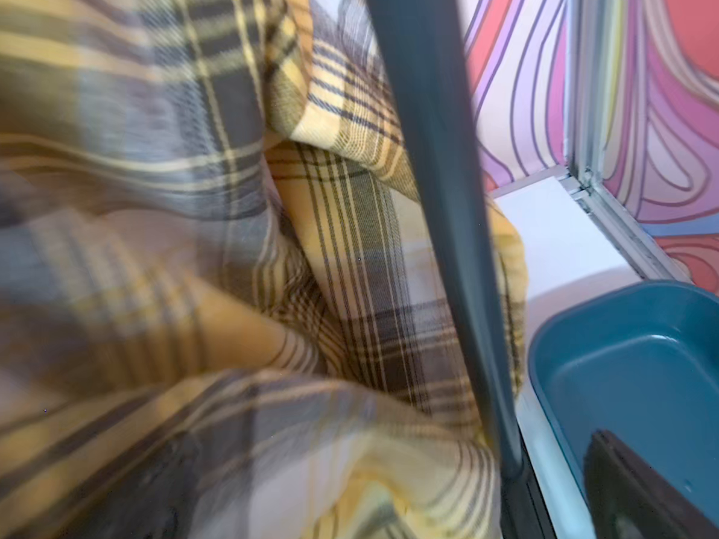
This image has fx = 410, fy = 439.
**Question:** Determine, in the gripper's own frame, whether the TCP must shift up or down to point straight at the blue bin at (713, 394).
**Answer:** It's down.

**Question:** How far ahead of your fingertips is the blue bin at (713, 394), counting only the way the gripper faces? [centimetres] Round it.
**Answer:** 18 cm ahead.

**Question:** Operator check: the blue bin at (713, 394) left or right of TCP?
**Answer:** Should be right.

